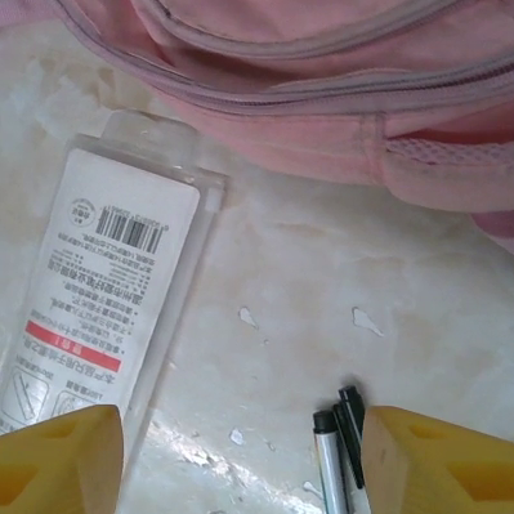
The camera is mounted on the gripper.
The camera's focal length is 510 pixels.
To separate the thin pink strap near <28, 5> from the gripper, is it good advice to move the thin pink strap near <28, 5> toward the camera image's left?
[a] yes [b] no
Answer:
a
Which of the gripper's sides, left or right, faces away from the thin pink strap near <28, 5> from the wrist camera's view?
[a] right [b] left
Answer:
a
